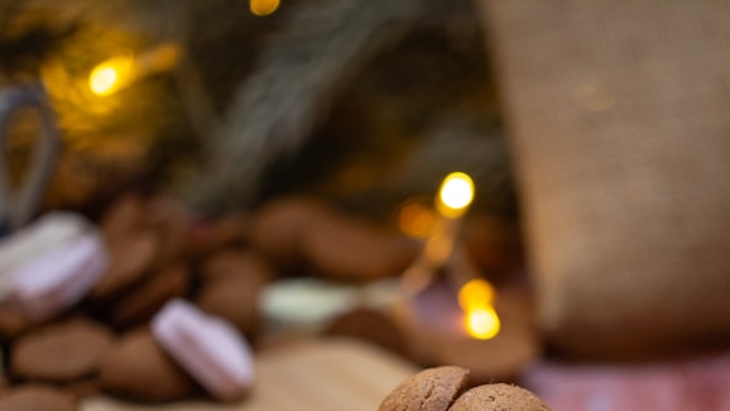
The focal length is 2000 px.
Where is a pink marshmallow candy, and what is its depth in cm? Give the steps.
Pixel: (205, 348)
Opposite edges: (161, 309), (250, 388)
Size in the image = √((250 − 161)² + (388 − 309)²) = 119 px
True size ≈ 2.5 cm
Distance from the camera = focal length × true size / size in the image = 2000 × 2.5 / 119 = 42.0 cm
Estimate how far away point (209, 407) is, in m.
0.417
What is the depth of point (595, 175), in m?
0.466
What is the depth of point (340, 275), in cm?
49.8
